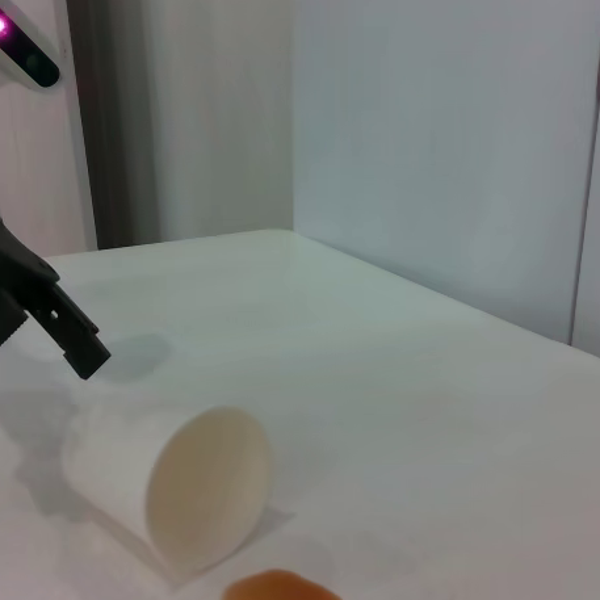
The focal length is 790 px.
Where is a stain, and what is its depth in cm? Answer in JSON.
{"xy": [275, 591], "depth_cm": 33.6}
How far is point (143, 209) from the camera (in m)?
1.579
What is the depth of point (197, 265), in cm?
78.8
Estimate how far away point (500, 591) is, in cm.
33.6
